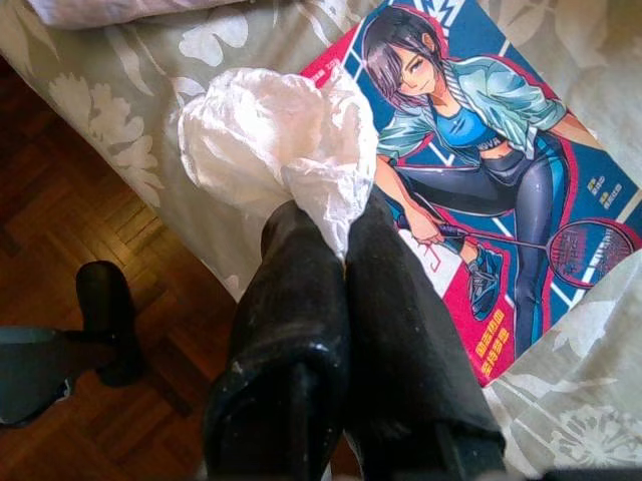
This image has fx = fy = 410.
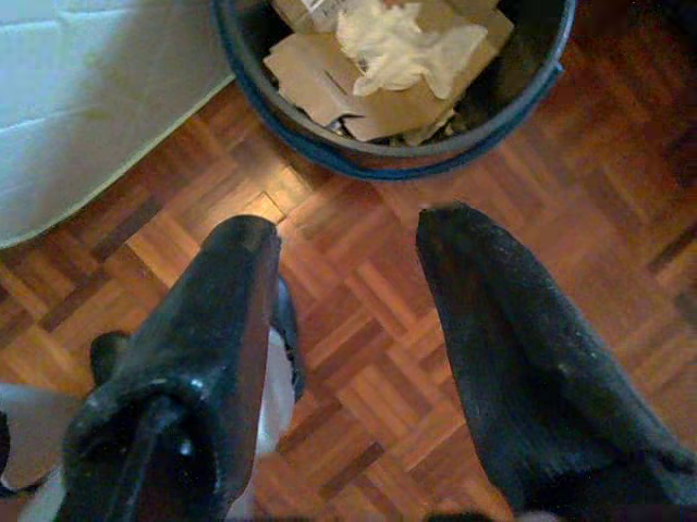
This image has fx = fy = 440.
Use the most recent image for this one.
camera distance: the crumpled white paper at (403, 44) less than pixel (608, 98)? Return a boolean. True
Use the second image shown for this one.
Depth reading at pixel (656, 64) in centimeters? 64 cm.
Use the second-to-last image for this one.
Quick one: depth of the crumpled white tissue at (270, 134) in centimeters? 9 cm.
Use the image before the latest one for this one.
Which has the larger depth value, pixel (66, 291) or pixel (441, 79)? Pixel (66, 291).
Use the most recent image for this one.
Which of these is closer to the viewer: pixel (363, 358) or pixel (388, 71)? Pixel (388, 71).
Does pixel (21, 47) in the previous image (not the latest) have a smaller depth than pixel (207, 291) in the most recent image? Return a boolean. False
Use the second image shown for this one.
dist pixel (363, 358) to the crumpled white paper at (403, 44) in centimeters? 42 cm.
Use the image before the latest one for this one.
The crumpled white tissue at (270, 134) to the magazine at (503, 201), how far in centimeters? 16 cm.
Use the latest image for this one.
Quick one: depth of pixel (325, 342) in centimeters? 63 cm.
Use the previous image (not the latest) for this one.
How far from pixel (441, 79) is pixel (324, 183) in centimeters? 16 cm.
